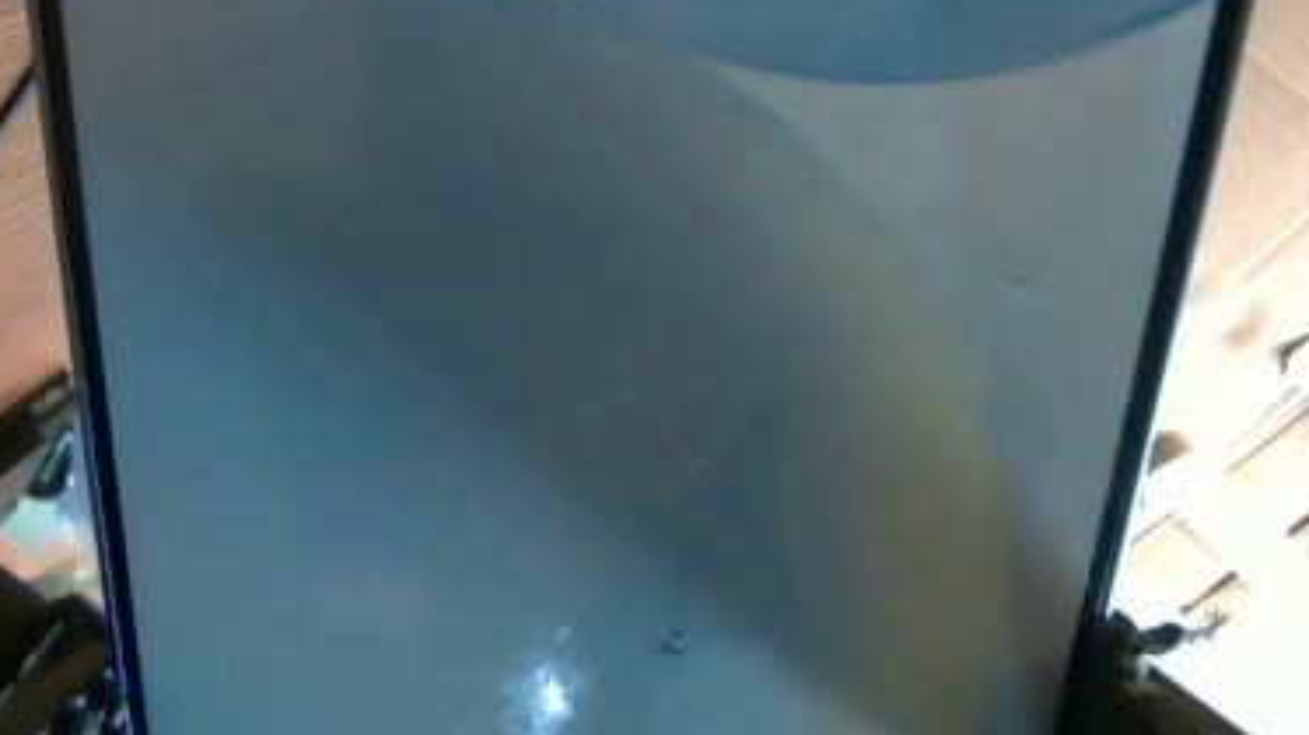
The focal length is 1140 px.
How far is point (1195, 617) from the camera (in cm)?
100.5
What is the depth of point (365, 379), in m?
0.08
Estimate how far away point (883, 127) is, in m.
0.07
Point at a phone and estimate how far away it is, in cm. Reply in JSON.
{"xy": [621, 341], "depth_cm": 8.1}
